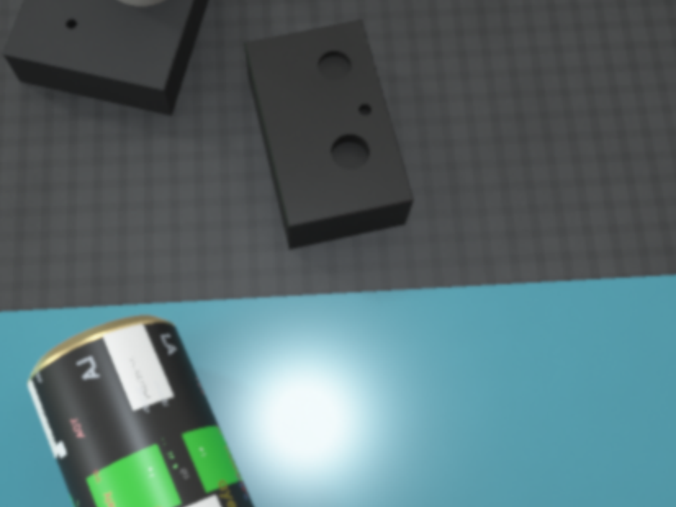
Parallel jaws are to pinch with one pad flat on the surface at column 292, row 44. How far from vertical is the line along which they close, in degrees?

~0°.

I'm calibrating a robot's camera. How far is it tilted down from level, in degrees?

~72°.

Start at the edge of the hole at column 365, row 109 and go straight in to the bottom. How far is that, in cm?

~0.5 cm.

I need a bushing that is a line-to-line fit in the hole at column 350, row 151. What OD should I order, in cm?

~1.5 cm.

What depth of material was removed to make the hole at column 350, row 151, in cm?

~0.7 cm.

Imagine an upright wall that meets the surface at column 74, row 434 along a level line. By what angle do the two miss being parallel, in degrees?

~56°.

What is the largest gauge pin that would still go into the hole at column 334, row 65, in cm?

~1.3 cm.

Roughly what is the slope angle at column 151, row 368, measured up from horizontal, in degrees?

~35°.

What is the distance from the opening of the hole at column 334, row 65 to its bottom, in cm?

~0.4 cm.

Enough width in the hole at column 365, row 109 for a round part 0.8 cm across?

Nope.

